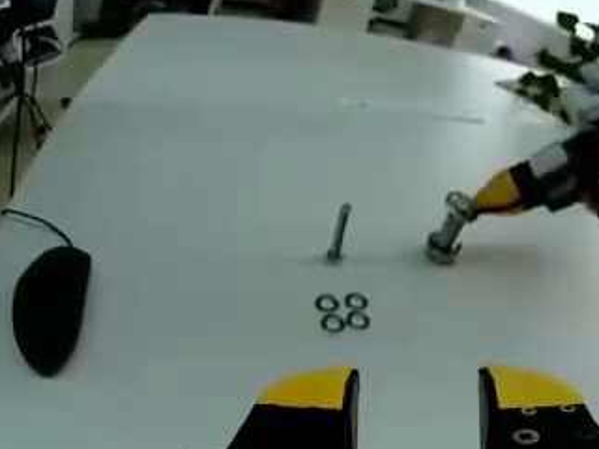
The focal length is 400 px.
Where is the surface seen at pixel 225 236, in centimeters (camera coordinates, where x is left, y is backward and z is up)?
(7.0, -36.8, -1.2)

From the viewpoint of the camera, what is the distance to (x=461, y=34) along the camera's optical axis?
9.407 feet

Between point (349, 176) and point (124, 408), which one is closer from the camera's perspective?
point (124, 408)

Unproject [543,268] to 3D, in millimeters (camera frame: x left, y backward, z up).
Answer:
(-267, -377, -54)

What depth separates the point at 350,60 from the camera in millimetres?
856

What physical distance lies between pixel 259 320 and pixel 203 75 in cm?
51.3

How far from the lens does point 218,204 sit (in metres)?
0.40

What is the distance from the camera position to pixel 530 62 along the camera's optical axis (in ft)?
9.79

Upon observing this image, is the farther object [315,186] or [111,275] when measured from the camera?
[315,186]

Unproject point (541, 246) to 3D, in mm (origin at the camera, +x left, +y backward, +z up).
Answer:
(-286, -409, -30)

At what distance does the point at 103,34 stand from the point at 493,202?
14.040ft

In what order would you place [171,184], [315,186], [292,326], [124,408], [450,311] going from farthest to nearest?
1. [315,186]
2. [171,184]
3. [450,311]
4. [292,326]
5. [124,408]

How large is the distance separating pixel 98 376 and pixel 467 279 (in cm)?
33.5

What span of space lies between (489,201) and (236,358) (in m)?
0.25

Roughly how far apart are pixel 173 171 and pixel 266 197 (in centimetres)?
11.6

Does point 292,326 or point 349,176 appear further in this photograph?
point 349,176

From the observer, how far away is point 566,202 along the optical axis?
0.957ft

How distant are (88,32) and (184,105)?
12.610ft

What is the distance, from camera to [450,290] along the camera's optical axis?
34.4 centimetres

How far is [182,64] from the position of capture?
2.292 ft

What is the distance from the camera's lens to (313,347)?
0.29 m

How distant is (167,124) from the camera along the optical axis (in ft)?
1.69

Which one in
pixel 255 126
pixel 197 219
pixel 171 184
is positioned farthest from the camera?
pixel 255 126
